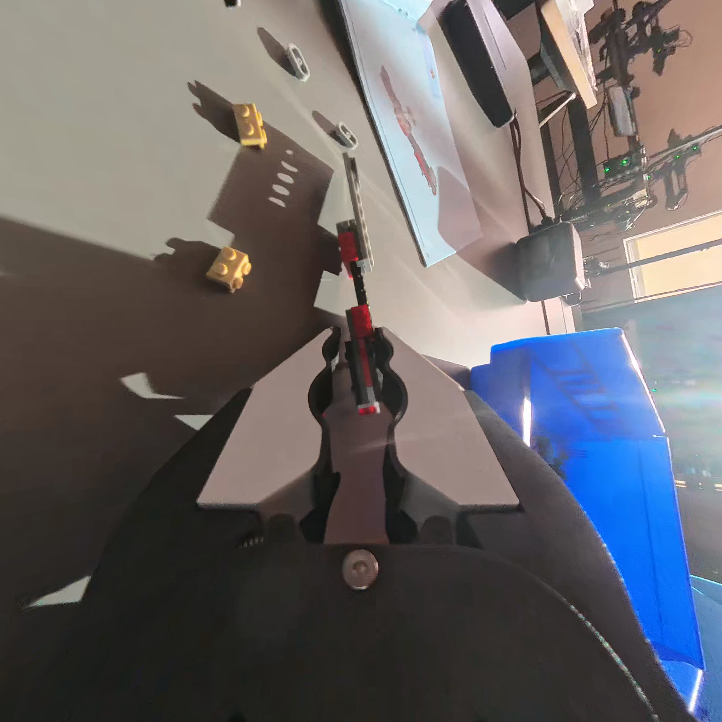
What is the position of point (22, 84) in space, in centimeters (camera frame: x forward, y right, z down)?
(9.1, -10.2, -8.4)

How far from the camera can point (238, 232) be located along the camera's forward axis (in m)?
0.133

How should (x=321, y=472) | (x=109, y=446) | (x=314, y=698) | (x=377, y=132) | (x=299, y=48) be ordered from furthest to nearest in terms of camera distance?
(x=377, y=132) → (x=299, y=48) → (x=109, y=446) → (x=321, y=472) → (x=314, y=698)

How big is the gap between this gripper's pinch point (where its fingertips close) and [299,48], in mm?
166

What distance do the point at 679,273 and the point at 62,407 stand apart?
394.2cm

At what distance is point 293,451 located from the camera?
75mm

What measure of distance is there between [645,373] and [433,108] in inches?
108.88

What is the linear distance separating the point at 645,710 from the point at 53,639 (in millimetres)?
131

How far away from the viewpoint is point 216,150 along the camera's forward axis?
131 mm

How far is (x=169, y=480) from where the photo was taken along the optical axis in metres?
0.068

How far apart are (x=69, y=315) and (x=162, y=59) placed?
0.358ft

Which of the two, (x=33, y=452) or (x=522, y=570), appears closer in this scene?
(x=522, y=570)

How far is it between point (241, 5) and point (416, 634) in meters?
0.246

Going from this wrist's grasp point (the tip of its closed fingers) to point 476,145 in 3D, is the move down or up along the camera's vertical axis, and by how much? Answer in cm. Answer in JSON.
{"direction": "up", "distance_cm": 22.3}

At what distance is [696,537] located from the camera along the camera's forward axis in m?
2.604

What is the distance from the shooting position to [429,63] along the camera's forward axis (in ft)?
0.881

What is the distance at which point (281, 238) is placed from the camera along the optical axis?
5.82 inches

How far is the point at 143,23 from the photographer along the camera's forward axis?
116 millimetres

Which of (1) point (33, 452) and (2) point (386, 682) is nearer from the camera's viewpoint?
(2) point (386, 682)

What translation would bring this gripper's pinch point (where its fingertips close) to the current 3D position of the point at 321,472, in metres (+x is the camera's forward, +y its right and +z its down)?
(-0.081, -0.008, 0.041)

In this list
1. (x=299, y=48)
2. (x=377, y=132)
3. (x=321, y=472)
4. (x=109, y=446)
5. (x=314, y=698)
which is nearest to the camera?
(x=314, y=698)

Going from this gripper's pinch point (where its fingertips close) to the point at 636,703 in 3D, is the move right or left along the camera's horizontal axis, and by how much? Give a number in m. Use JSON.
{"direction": "right", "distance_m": 0.037}

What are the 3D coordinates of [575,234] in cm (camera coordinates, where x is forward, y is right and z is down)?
(34.5, 24.4, -14.4)

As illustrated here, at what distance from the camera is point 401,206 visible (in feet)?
0.729

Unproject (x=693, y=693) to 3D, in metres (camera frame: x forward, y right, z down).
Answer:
(0.212, 0.233, 0.233)

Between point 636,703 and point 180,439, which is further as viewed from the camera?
point 180,439

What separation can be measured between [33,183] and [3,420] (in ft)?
0.229
